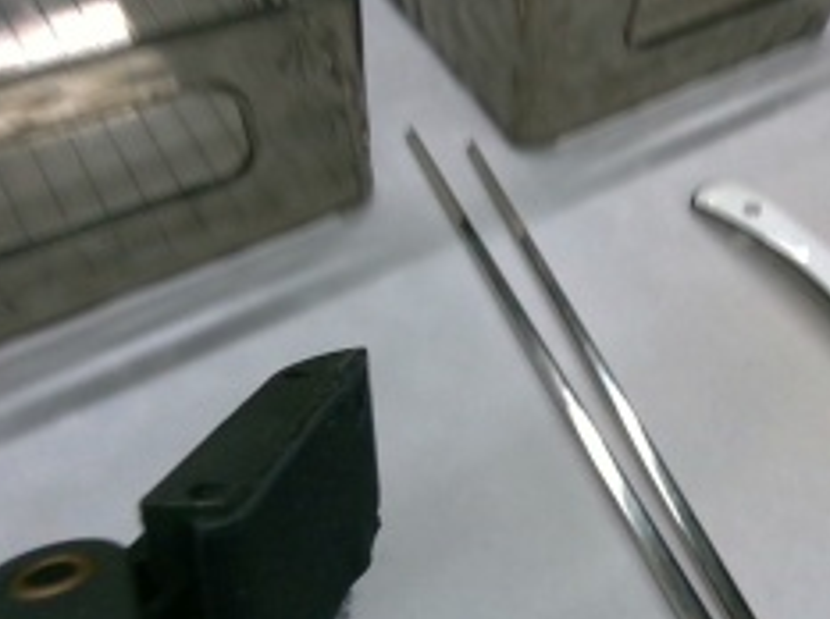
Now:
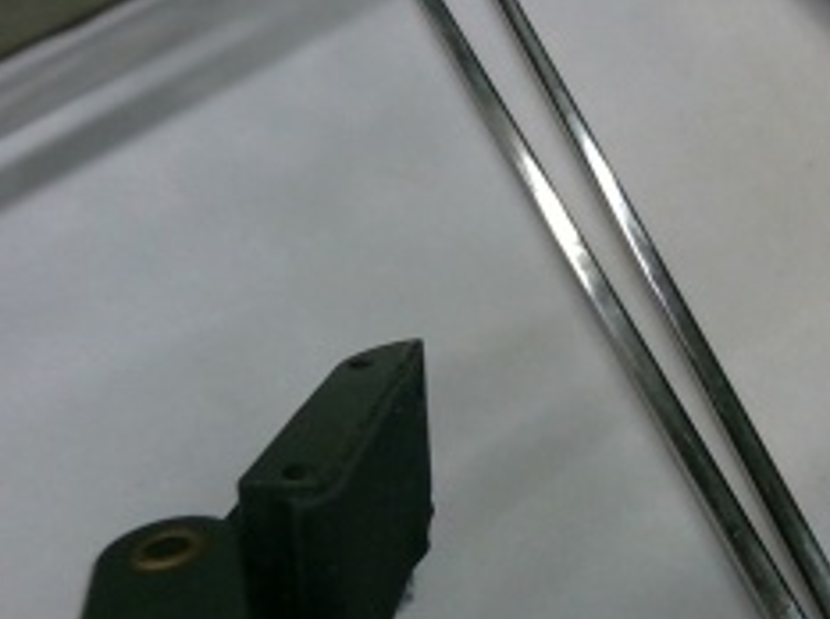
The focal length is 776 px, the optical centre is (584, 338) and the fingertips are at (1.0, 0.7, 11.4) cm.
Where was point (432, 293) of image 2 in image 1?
[466, 441]
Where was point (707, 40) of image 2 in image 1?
[670, 278]
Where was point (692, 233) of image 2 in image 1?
[664, 407]
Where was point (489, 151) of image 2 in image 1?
[514, 346]
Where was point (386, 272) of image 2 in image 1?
[433, 427]
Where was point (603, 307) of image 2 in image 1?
[599, 462]
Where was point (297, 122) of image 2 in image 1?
[377, 324]
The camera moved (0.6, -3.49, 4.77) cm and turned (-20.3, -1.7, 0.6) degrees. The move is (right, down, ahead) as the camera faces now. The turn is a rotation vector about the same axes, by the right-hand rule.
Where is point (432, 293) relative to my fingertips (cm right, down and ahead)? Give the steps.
Same point in image 1: (466, 441)
Lens distortion: small
Corrected for the turn = (466, 441) rotated by (20.3, 1.7, -0.6) degrees = (488, 164)
Disparity in y = 164 - 293 = -129 px
Pixels from centre = 164 - 338 = -174 px
Depth = (focal length × move down - pixels from centre × move ahead) / disparity = (776 × (-3.49) - (-174) × 4.77) / (-129) = (-2708.24 - (-829.98)) / (-129) = -1878.26 / (-129) = 14.6 cm
Right of the camera = (x - centre x) × depth / focal length = (432 - 584) × 14.6 / 776 = -2.9 cm
Down from the camera = (y - centre y) × depth / focal length = (293 - 338) × 14.6 / 776 = -0.8 cm
Offset = (right, down, depth) - fingertips = (-2.9, -0.8, 14.6) - (1.0, 0.7, 11.4) = (-3.9, -1.5, 3.2) cm
Would the fingertips close on that exact spot? no
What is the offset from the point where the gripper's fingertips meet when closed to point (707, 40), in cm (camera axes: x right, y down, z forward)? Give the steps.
Same point in image 1: (670, 278)
Lens distortion: small
Corrected for the turn = (670, 278) rotated by (20.3, 1.7, -0.6) degrees = (701, -21)
Disparity in y = -21 - 40 = -61 px
Pixels from centre = -21 - 338 = -359 px
Depth = (focal length × move down - pixels from centre × move ahead) / disparity = (776 × (-3.49) - (-359) × 4.77) / (-61) = (-2708.24 - (-1712.43)) / (-61) = -995.81 / (-61) = 16.3 cm
Right of the camera = (x - centre x) × depth / focal length = (707 - 584) × 16.3 / 776 = 2.6 cm
Down from the camera = (y - centre y) × depth / focal length = (40 - 338) × 16.3 / 776 = -6.3 cm
Offset = (right, down, depth) - fingertips = (2.6, -6.3, 16.3) - (1.0, 0.7, 11.4) = (1.6, -7.0, 4.9) cm
Would the fingertips close on that exact spot? no
